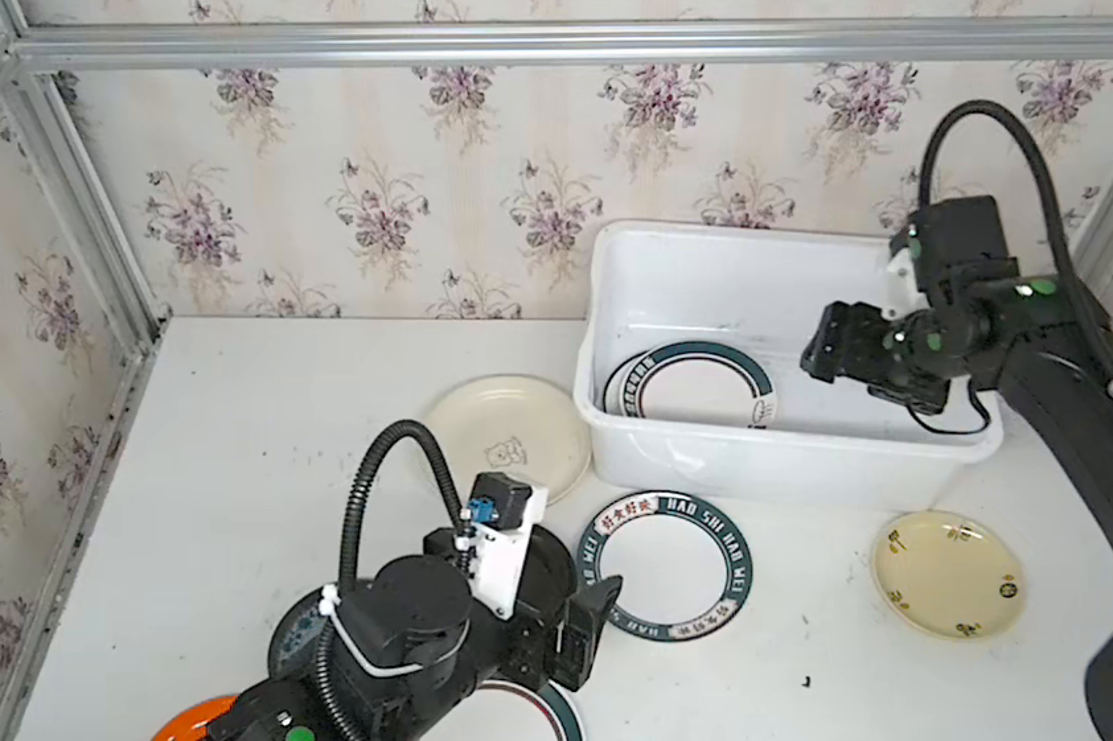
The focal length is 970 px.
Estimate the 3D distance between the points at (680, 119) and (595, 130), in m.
0.097
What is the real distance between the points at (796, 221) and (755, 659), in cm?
55.5
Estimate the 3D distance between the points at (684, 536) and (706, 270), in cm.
32.6
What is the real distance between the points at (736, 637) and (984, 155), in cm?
64.2
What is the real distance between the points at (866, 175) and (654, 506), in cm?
47.7
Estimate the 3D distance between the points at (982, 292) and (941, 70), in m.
0.534
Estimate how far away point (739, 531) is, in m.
1.020
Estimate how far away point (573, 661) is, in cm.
64.9
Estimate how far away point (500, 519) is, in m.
0.607
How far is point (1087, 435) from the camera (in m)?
0.561
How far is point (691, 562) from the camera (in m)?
1.009
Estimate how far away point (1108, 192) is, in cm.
115.3
